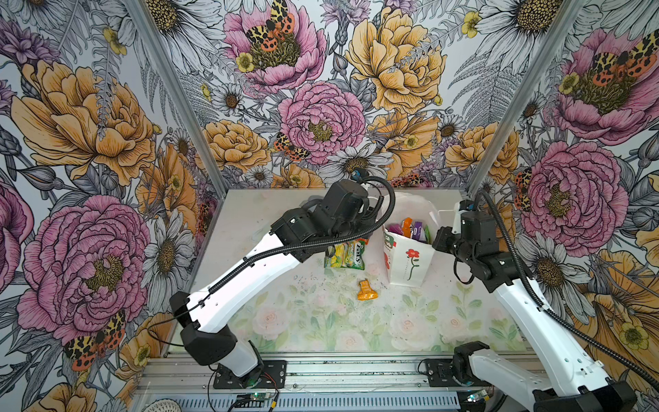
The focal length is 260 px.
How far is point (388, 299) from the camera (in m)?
0.90
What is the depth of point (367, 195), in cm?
46.5
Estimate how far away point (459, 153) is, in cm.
112.9
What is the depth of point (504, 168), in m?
1.05
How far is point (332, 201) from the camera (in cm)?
45.0
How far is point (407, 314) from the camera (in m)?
0.87
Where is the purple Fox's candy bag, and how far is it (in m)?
(416, 229), 0.857 m
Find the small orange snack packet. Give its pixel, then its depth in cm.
(366, 293), 90.0 cm
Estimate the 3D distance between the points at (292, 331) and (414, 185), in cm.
85.6
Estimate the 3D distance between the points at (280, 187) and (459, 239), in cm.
86.3
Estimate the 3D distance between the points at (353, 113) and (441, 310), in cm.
77.0
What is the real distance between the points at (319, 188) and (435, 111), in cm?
59.6
